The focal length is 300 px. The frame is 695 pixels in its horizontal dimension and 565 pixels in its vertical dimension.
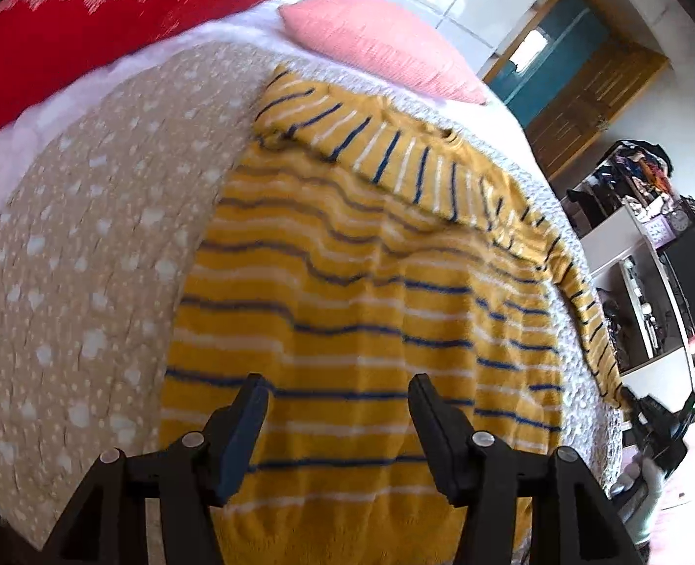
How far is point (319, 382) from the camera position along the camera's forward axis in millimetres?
157

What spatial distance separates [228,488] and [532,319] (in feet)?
1.027

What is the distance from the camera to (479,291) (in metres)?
0.233

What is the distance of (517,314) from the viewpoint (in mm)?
275

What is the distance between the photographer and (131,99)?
0.740 feet

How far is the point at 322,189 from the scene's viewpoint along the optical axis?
23.4 cm

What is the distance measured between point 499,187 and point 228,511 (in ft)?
1.628

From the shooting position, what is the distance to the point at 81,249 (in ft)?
0.460

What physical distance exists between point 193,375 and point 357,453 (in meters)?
0.094

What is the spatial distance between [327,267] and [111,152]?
220mm

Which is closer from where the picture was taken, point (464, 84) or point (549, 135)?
point (464, 84)

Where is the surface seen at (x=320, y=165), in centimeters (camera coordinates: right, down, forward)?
(-2.2, -10.2, 24.8)

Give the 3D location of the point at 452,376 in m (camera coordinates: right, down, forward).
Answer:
(0.071, 0.063, 0.190)

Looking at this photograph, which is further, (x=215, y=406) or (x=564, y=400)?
(x=564, y=400)

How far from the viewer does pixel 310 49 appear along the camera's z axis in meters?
0.461

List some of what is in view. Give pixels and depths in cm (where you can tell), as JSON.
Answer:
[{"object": "pink pillow", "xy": [381, 45], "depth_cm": 41.5}, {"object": "red pillow", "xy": [72, 35]}, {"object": "tan quilt", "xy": [72, 275]}]

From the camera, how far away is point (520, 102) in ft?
8.367

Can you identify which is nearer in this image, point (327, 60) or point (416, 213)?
point (416, 213)
